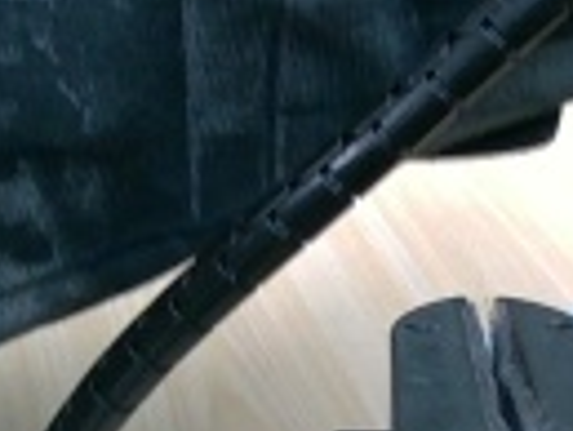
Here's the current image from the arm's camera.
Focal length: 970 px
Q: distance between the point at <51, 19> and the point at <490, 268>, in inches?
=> Approximately 8.0 in.
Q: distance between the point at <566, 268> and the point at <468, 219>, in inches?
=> Approximately 1.6 in.
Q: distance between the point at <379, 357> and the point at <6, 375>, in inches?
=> Approximately 4.4 in.
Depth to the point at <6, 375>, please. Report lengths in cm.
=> It's roughly 29.9 cm from the lens.
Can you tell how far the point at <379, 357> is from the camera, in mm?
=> Roughly 291 mm.
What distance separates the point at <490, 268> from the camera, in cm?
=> 32.0 cm, roughly.
